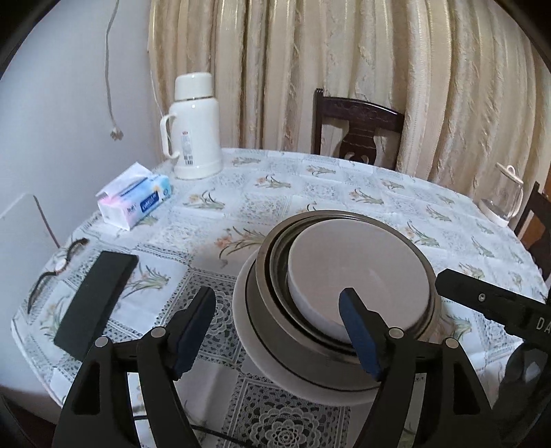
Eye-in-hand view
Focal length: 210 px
The distance between the lens and the plate at column 248, row 331 is 14.5 centimeters.
In camera coordinates, the white bowl at column 358, row 276 has a depth of 15.1 centimeters.
Measured from the camera, point column 411, row 321 is 10.7 centimeters away.
From where the picture was taken, point column 264, row 133 is about 78.1 centimeters away.
The estimated depth of point column 300, row 130 from the camera is 80.4 centimeters.
Point column 437, row 225 appears at a camera distance of 35.9 centimeters.
